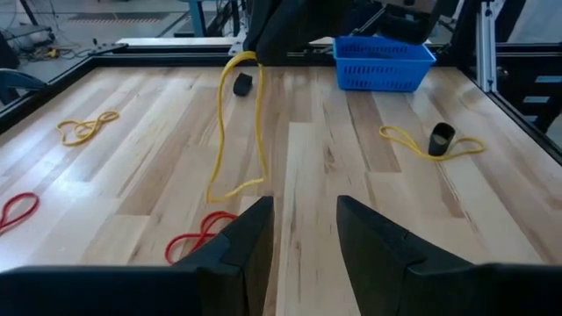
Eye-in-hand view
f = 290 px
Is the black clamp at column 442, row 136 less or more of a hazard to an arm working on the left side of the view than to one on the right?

Less

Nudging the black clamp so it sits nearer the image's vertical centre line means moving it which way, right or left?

Left

